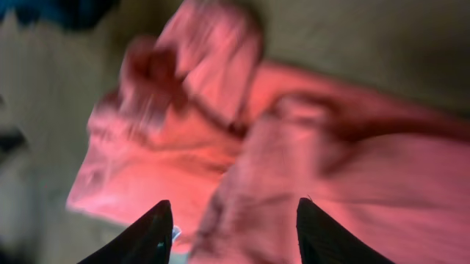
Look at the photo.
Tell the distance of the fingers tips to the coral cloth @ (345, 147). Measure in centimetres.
12.6 centimetres
